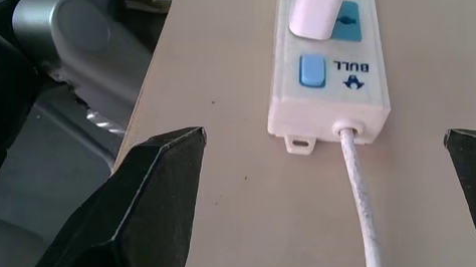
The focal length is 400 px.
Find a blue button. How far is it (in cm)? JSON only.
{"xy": [311, 72], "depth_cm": 18.4}
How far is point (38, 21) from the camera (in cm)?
37.8
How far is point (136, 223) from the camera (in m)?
0.06
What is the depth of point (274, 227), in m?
0.18
